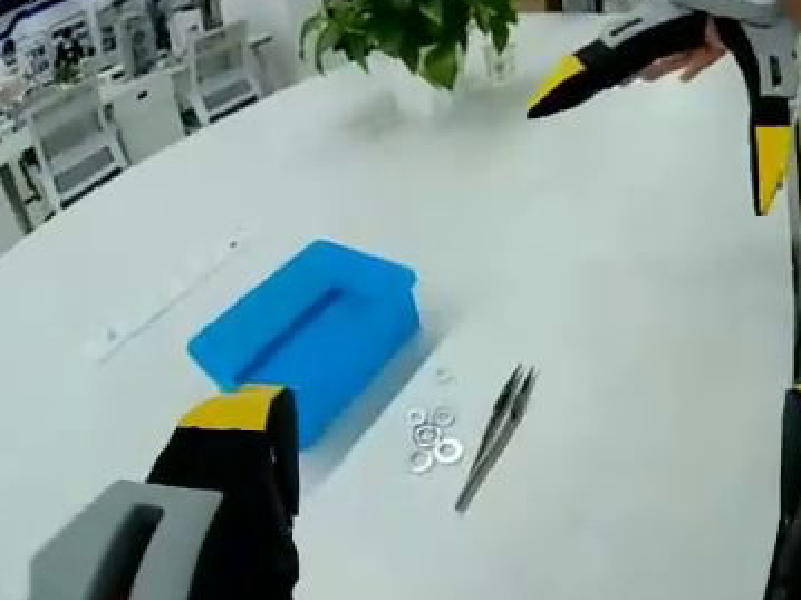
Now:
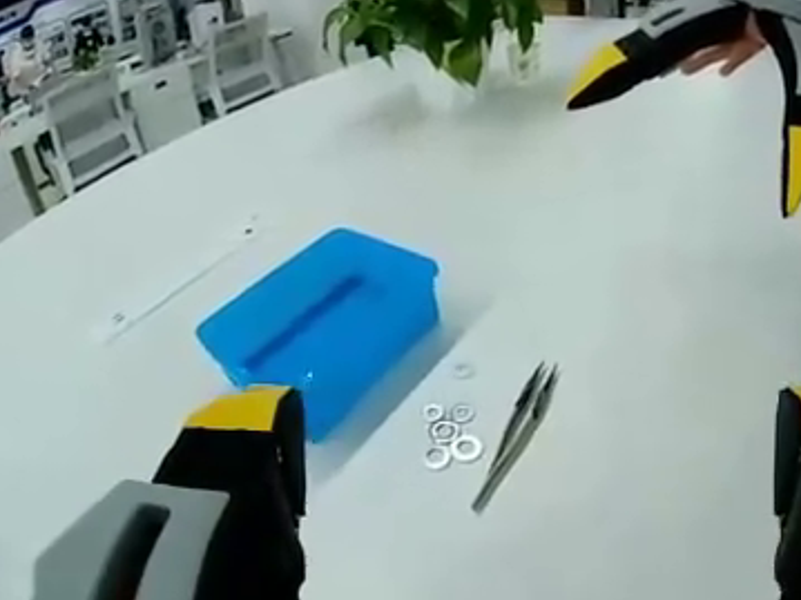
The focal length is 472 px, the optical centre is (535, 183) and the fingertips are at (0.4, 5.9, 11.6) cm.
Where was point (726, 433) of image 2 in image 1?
[699, 433]
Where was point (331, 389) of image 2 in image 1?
[317, 398]
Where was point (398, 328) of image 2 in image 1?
[379, 337]
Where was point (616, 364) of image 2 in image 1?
[591, 366]
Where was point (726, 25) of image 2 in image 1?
[684, 33]
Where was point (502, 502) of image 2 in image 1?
[484, 502]
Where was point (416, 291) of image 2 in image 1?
[395, 299]
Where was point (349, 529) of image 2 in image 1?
[340, 533]
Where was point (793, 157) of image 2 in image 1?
[761, 155]
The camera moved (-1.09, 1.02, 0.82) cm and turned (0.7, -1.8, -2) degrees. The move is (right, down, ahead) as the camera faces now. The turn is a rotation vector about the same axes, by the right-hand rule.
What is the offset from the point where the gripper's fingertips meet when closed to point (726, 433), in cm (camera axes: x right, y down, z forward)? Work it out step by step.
In image 1: (699, 433)
Lens distortion: too large to triangulate
Estimated depth ≈ 24.6 cm
Right of the camera ≈ 11.8 cm
Down from the camera ≈ 15.6 cm
From the fingertips = (right, down, depth) - fingertips = (11.8, 15.6, 24.6) - (0.4, 5.9, 11.6) = (11.4, 9.7, 13.0) cm
If I closed now, would that point be between the fingertips? no
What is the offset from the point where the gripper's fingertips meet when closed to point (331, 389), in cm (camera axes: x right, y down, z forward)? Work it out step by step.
In image 1: (317, 398)
Lens distortion: too large to triangulate
Estimated depth ≈ 26.0 cm
Right of the camera ≈ -13.1 cm
Down from the camera ≈ 13.1 cm
From the fingertips = (right, down, depth) - fingertips = (-13.1, 13.1, 26.0) - (0.4, 5.9, 11.6) = (-13.5, 7.2, 14.4) cm
If I closed now, would that point be between the fingertips? no
